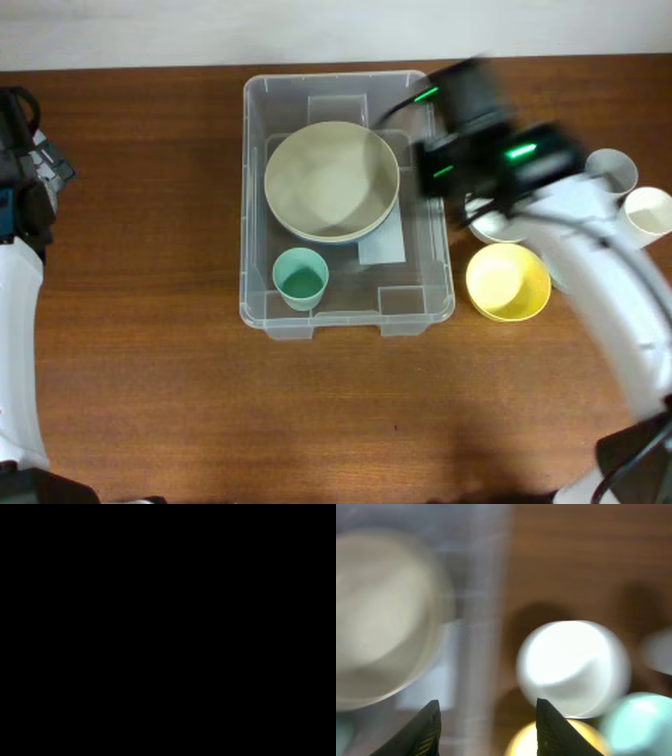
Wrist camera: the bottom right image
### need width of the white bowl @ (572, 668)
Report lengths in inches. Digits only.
6.5

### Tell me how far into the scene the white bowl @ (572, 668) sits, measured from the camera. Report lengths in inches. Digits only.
12.8

